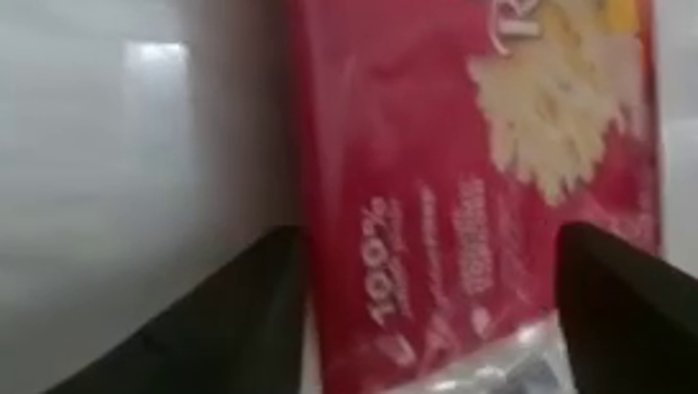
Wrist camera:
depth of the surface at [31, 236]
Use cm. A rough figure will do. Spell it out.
eight centimetres
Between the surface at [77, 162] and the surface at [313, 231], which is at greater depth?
the surface at [313, 231]
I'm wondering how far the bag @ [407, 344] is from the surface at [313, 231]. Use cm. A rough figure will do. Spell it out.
two centimetres
